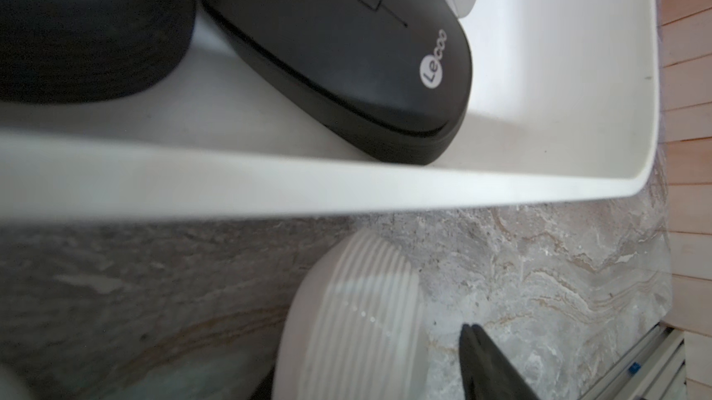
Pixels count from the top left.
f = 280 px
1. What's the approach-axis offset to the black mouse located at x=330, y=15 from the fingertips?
I'd say 0.8 inches.
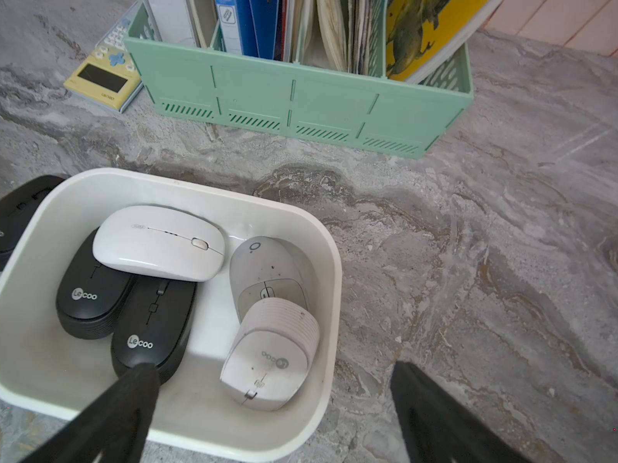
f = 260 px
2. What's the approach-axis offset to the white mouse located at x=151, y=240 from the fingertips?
I'd say 5.2 inches.
